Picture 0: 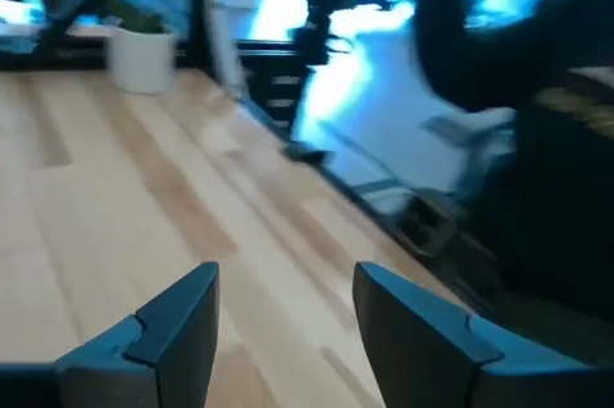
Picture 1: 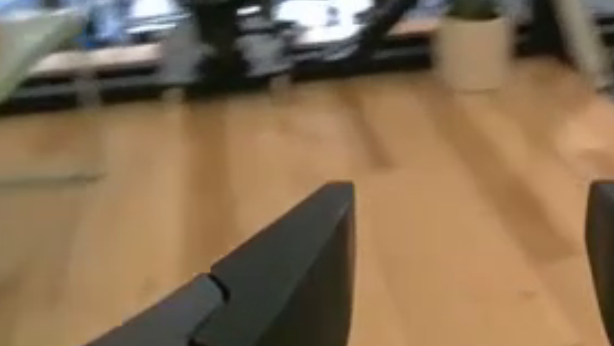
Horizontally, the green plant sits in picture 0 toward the left.
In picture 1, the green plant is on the right.
